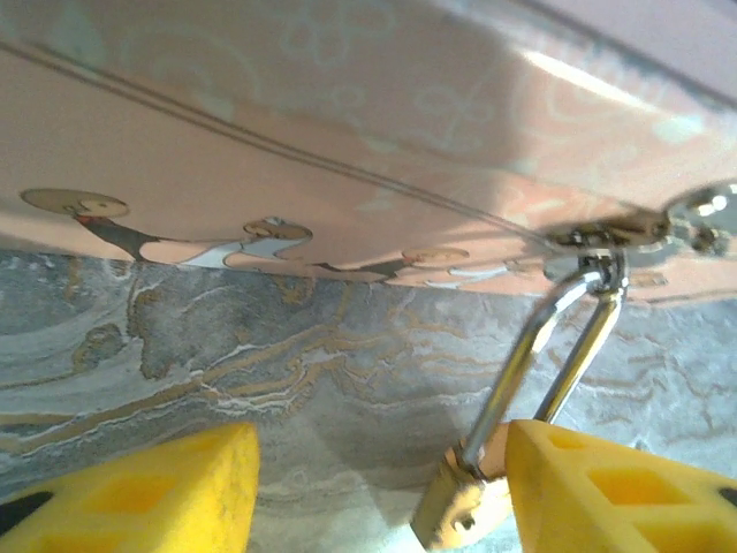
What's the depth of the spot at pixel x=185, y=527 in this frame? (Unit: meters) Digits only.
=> 0.061
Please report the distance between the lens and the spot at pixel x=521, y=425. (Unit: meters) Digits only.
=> 0.085
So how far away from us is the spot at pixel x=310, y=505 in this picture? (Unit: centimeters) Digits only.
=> 10.0
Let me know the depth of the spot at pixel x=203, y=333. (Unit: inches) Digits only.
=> 3.9
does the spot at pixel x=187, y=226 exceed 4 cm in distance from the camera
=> Yes.
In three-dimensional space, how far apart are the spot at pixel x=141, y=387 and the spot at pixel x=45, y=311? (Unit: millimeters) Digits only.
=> 23
